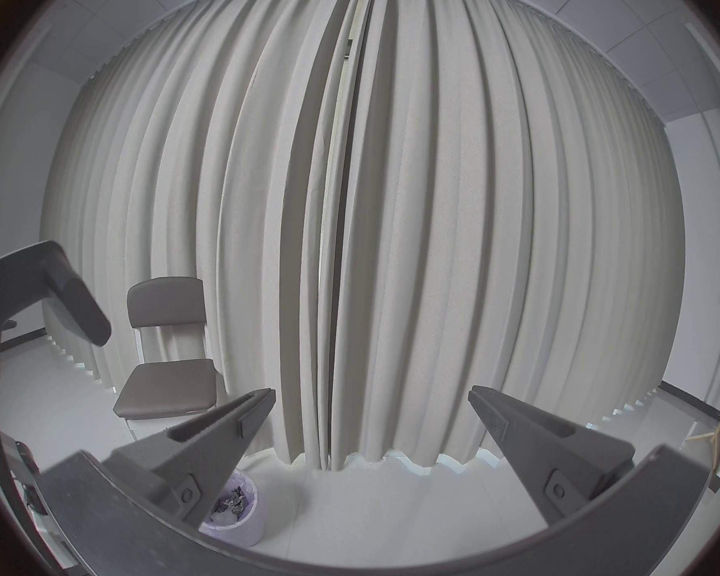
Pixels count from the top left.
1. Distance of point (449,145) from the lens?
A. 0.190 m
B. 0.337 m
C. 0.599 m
C.
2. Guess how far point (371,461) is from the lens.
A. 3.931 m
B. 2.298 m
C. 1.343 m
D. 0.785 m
D.
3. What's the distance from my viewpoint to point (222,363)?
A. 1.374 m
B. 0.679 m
B.
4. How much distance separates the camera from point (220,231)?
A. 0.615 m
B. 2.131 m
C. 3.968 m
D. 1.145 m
A.
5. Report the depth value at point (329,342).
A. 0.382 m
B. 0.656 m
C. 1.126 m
B.
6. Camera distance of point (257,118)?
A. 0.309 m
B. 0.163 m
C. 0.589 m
C.
